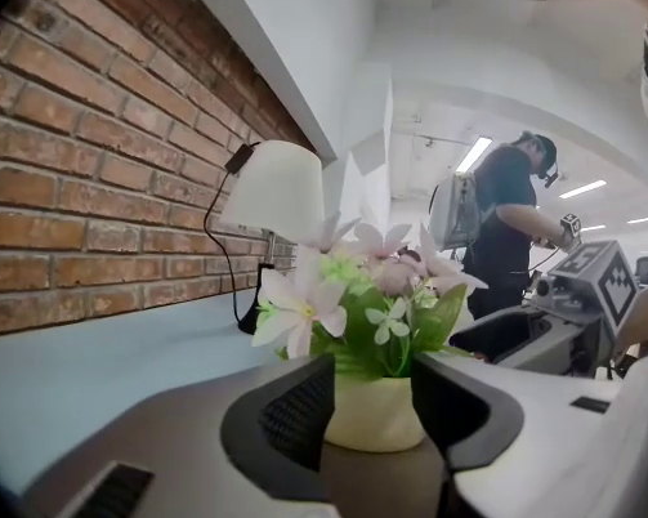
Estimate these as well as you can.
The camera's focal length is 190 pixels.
**Question:** closer one? pixel column 437, row 134 / pixel column 238, row 322
(1) pixel column 238, row 322 (2) pixel column 437, row 134
**Answer:** (1) pixel column 238, row 322

**Question:** How much more distant than pixel column 231, row 388 is pixel column 333, row 80?
(1) 58.1 centimetres (2) 93.2 centimetres (3) 149.4 centimetres (4) 239.5 centimetres
**Answer:** (1) 58.1 centimetres

**Question:** Pixel column 387, row 92 — depth?
(1) 81.3 centimetres (2) 156.4 centimetres
**Answer:** (1) 81.3 centimetres

**Question:** Which of pixel column 210, row 312 and pixel column 326, row 83 is at the greater distance from the camera?
(1) pixel column 326, row 83 (2) pixel column 210, row 312
**Answer:** (1) pixel column 326, row 83

